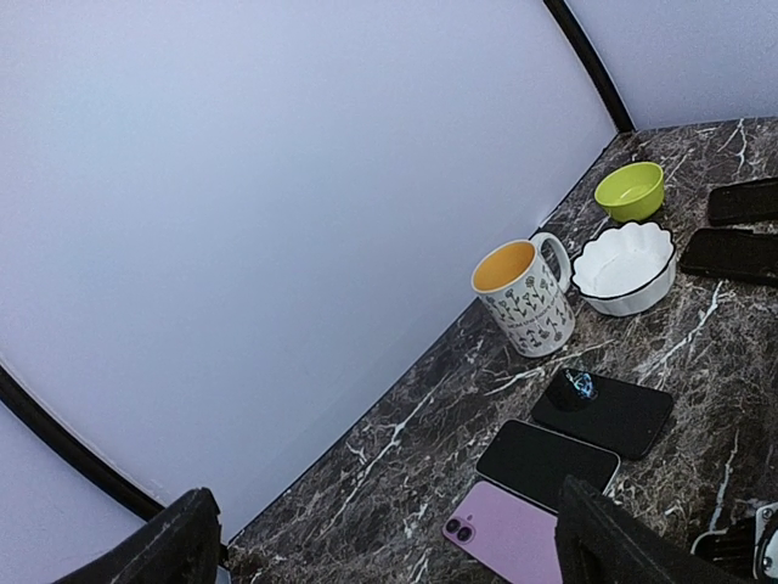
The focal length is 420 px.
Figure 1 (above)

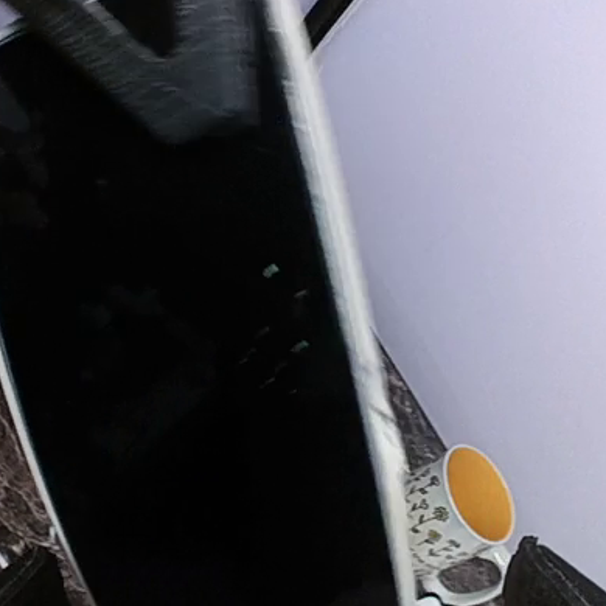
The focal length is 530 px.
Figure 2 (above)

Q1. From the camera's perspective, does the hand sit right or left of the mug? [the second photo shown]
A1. Left

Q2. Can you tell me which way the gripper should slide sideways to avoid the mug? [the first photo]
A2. Left

